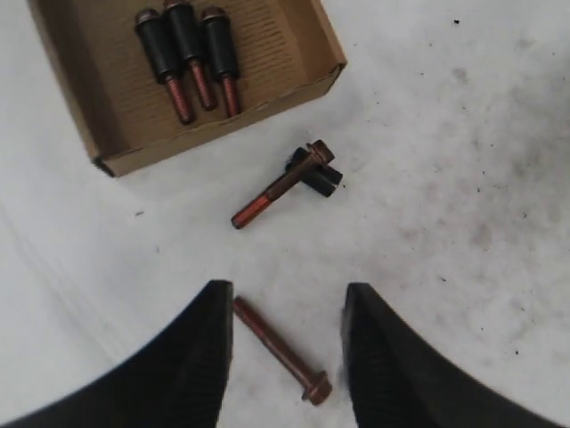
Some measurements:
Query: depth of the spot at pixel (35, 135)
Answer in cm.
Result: around 26.8cm
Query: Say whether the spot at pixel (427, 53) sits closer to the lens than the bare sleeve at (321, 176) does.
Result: nope
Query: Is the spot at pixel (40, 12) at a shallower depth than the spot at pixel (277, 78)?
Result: yep
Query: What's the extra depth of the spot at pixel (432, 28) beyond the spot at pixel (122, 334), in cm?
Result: around 6.2cm
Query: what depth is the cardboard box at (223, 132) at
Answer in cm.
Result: around 26.6cm
